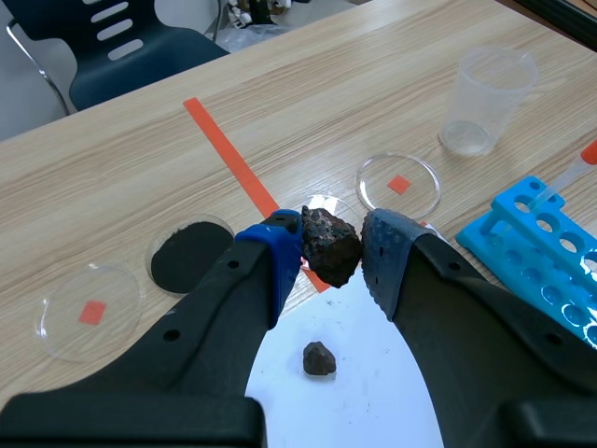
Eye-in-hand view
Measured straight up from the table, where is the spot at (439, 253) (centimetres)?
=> 22.7 centimetres
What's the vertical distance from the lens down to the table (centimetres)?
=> 31.9 centimetres
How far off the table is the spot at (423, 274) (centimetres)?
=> 22.4 centimetres
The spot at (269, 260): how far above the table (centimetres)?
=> 21.8 centimetres
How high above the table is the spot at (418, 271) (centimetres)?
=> 22.2 centimetres
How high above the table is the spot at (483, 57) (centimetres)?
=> 8.7 centimetres
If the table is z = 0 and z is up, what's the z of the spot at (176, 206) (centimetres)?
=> 0.0 centimetres
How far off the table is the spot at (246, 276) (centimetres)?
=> 23.1 centimetres
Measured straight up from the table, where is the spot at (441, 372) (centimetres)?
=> 21.4 centimetres
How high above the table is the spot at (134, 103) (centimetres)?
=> 0.0 centimetres
